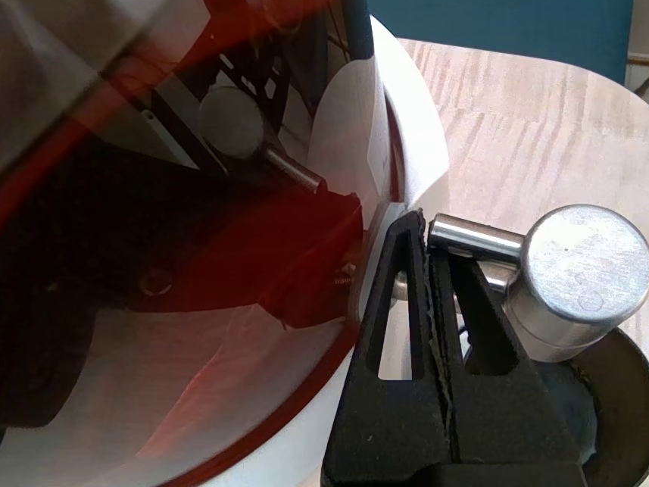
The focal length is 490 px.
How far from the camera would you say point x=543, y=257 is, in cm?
It's 8.7cm away.
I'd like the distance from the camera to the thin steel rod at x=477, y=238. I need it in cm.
It's 9.9cm away.
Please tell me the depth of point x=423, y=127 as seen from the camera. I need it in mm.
Approximately 142mm.
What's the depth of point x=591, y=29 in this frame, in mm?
About 776mm from the camera.
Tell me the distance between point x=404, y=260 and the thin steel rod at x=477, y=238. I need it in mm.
Estimated: 21mm.
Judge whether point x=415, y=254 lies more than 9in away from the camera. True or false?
false
